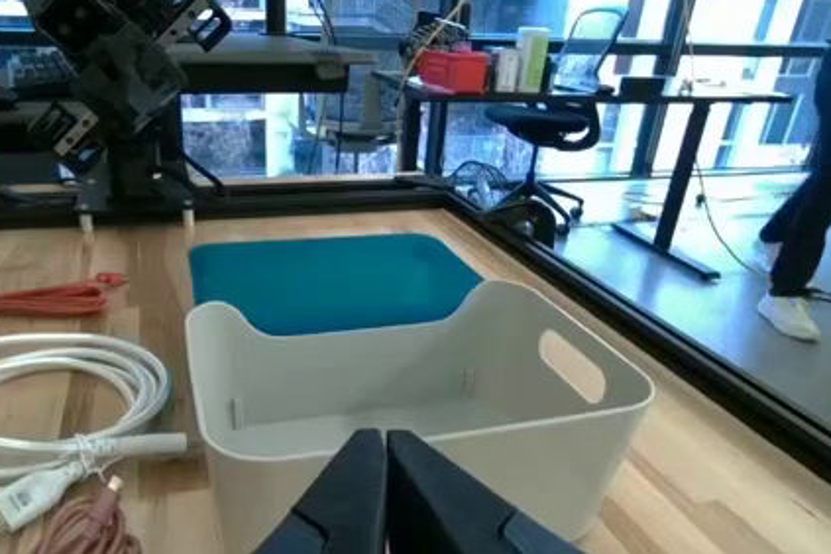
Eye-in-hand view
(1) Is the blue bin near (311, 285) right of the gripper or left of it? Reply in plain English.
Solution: Relative to my fingers, the blue bin near (311, 285) is on my left.
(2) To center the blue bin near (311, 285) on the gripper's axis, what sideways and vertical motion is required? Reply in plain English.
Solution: The alignment correction needed for the blue bin near (311, 285) in the gripper's own frame is 0.026 m to the left and 0.071 m down.
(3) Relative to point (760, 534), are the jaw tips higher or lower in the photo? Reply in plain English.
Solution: In the photo, the jaw tips appear higher than point (760, 534).
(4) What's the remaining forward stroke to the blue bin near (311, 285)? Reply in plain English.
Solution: The forward offset of the blue bin near (311, 285) from the gripper's fingertips along the gripper's pointing direction is 0.368 m.
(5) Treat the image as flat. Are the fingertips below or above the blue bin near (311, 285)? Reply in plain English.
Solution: In the image, the fingertips are below the blue bin near (311, 285).
